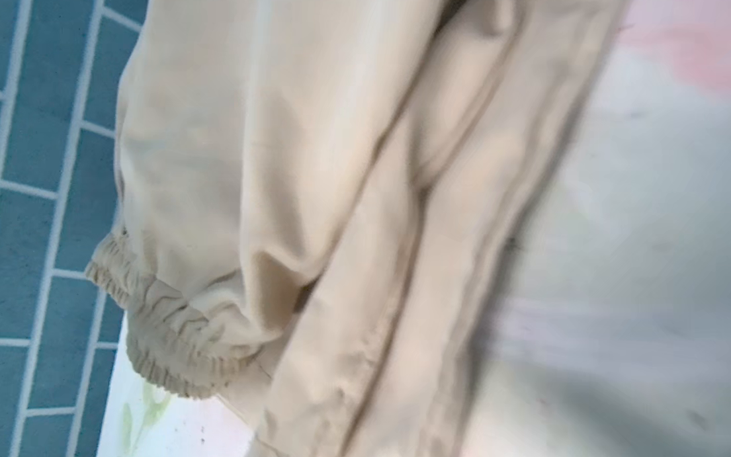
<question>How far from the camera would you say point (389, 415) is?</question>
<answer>6.2 inches</answer>
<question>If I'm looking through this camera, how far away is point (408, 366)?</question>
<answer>6.0 inches</answer>
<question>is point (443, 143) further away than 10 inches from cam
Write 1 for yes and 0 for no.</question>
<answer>0</answer>
